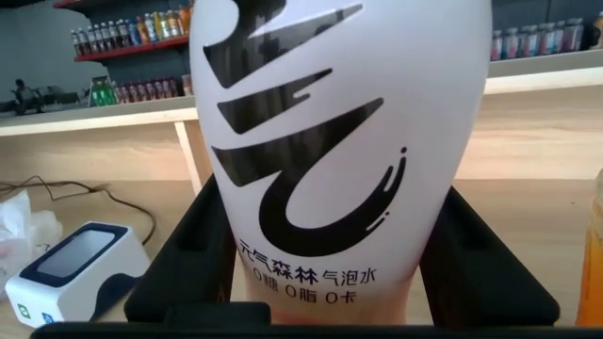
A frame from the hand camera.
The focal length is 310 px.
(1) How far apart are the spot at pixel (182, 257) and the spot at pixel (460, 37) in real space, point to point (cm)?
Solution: 7.7
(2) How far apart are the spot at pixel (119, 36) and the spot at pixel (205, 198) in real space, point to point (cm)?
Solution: 236.4
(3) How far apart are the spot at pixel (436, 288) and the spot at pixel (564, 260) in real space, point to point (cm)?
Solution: 35.6
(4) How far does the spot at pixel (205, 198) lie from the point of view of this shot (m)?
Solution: 0.096
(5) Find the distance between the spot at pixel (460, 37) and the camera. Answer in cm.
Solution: 5.5
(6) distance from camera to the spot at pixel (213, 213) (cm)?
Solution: 9.2
